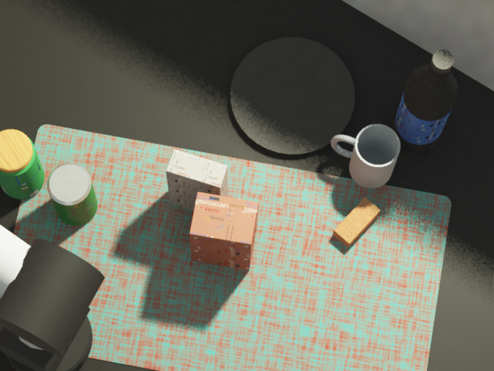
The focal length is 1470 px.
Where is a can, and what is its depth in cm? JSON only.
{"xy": [72, 194], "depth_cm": 218.0}
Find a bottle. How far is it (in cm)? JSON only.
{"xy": [426, 103], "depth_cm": 214.7}
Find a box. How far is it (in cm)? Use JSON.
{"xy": [356, 222], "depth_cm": 227.5}
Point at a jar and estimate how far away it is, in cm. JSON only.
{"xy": [19, 165], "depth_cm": 216.6}
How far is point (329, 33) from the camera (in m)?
2.394
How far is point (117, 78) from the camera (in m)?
2.366
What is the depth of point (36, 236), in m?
2.286
